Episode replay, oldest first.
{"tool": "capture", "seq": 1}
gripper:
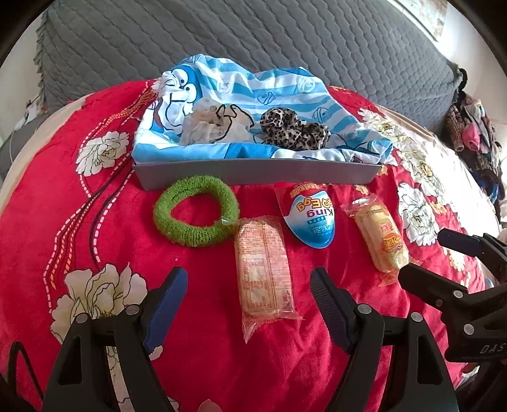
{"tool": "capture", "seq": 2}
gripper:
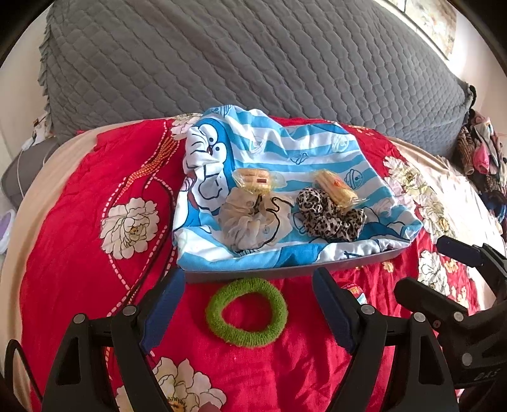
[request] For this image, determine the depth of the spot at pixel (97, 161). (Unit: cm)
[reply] 26.6 cm
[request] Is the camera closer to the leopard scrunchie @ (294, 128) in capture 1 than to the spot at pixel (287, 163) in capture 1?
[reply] no
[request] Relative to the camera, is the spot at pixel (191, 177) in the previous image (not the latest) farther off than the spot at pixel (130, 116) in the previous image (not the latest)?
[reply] no
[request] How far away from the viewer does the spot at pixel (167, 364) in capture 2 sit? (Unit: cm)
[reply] 14.1 cm
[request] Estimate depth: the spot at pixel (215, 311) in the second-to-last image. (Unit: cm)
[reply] 13.8 cm
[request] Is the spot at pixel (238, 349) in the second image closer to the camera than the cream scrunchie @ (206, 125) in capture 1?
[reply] yes
